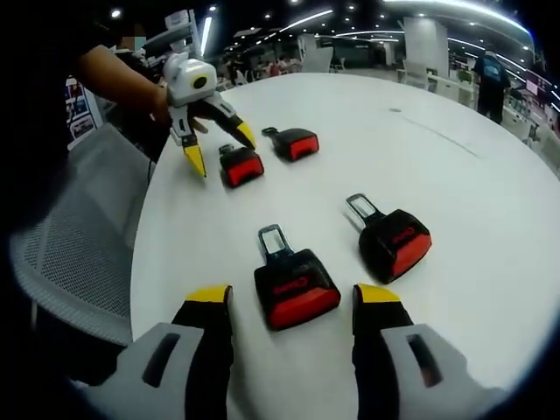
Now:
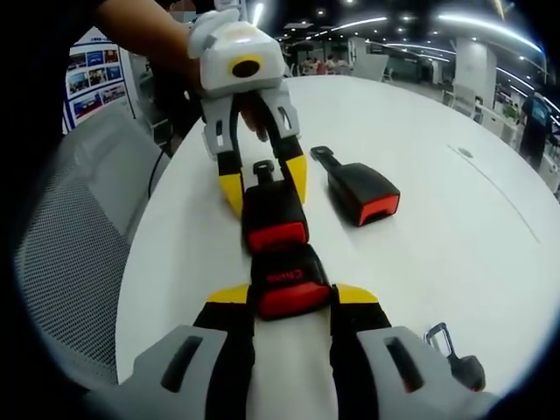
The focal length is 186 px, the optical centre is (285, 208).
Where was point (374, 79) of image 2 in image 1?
[321, 71]
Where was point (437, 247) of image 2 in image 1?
[355, 162]
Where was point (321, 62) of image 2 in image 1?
[273, 64]
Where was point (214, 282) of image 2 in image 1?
[206, 210]
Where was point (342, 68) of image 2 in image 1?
[294, 66]
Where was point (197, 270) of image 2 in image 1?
[193, 209]
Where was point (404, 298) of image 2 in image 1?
[330, 189]
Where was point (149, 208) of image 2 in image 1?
[148, 195]
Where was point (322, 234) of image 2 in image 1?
[270, 170]
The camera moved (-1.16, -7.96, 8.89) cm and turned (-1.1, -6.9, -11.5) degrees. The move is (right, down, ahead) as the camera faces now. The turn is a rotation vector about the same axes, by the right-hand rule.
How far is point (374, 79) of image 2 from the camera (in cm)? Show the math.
Match in image 1: (321, 71)
Lens distortion: too large to triangulate
Estimated depth ≈ 107.2 cm
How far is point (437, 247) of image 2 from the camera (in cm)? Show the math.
Match in image 1: (355, 162)
Lens distortion: too large to triangulate
Estimated depth ≈ 12.8 cm
